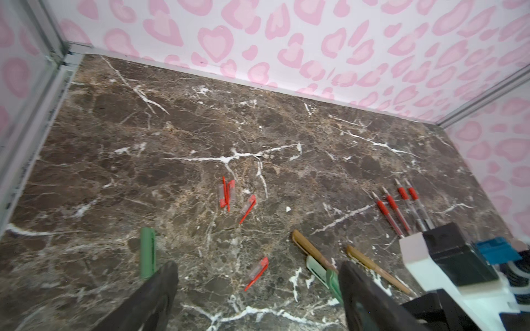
Please report the distance between the fingertips and the red-grip pen at (385,211).
Answer:
From the fingertips, the distance to the red-grip pen at (385,211) comes to 0.422 m.
What is the depth gap between the gripper fingertips and the tan pen at (354,253), along the approach direction only?
Answer:
The axial distance from the jaws to the tan pen at (354,253) is 0.167 m.
How much do the fingers need to go left or right to get in line with the tan pen at (354,253)?
Answer:
Seen from the wrist camera, the tan pen at (354,253) is offset from the fingertips by 0.171 m right.
